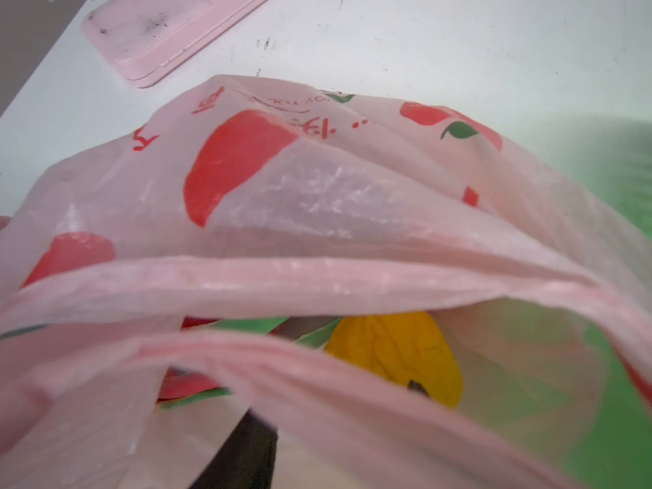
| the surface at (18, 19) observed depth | 34 centimeters |
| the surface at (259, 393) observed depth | 7 centimeters |
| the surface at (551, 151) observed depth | 21 centimeters |
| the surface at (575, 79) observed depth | 23 centimeters |
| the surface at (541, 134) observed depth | 22 centimeters |
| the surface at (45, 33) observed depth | 36 centimeters |
